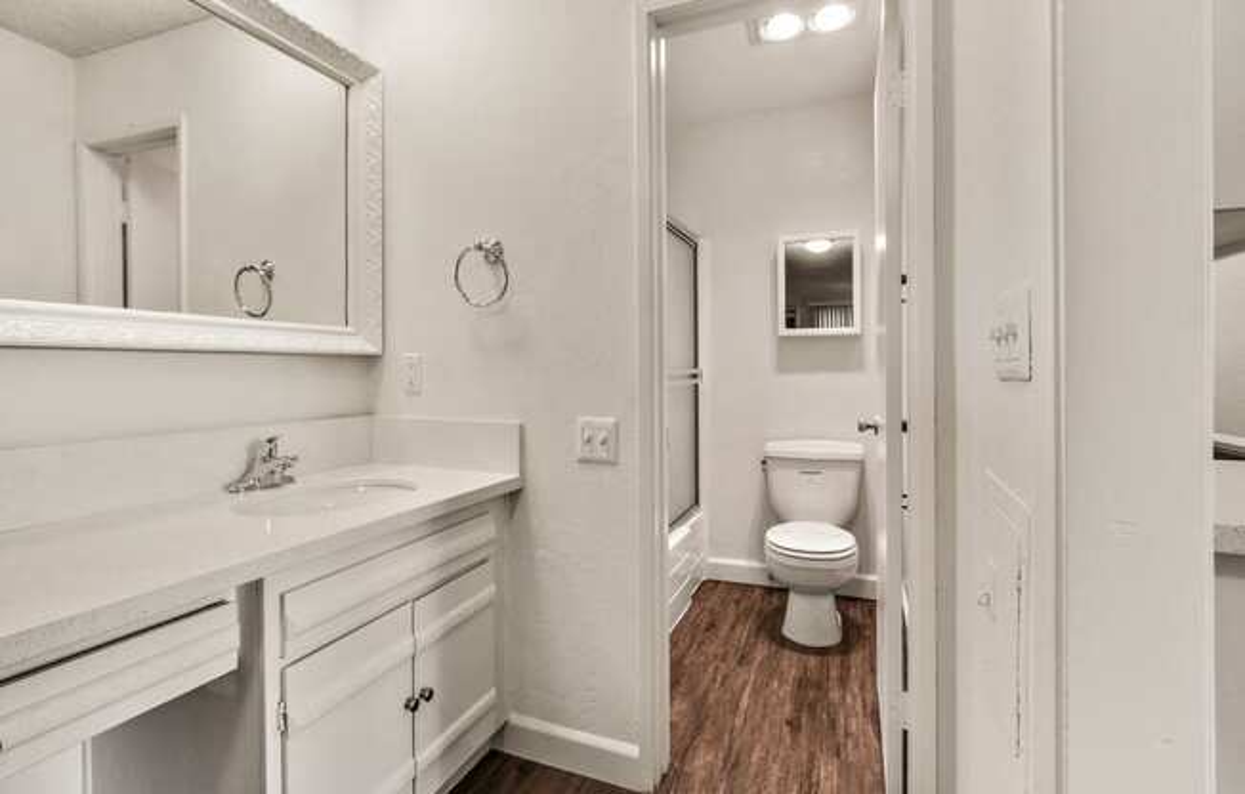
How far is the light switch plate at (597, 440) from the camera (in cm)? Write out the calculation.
Endpoints: (598, 416), (598, 464)
Actual size ≈ 12.7 cm
Size in the image = 464 - 416 = 48 px
Focal length ≈ 570 px
Depth = focal length * actual size / size in the image = 570 * 12.7 / 48 = 150.8 cm
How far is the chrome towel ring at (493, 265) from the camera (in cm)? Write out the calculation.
Endpoints: (480, 239), (480, 308)
Actual size ≈ 19.6 cm
Size in the image = 308 - 239 = 69 px
Depth = focal length * actual size / size in the image = 570 * 19.6 / 69 = 161.9 cm
